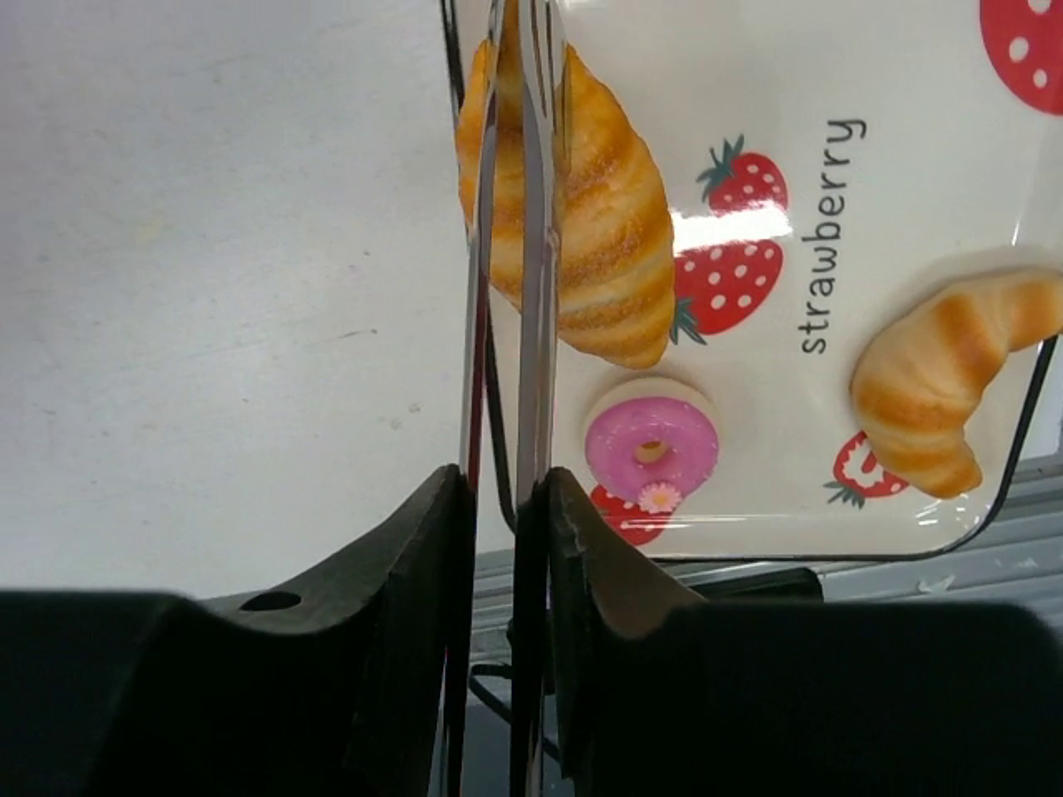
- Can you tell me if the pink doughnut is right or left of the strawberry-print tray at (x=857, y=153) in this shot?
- left
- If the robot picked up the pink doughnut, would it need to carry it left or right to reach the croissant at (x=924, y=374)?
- right
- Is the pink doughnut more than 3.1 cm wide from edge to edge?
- yes
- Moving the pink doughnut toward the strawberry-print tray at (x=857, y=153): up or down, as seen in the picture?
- up
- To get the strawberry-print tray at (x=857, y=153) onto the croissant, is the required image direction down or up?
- down
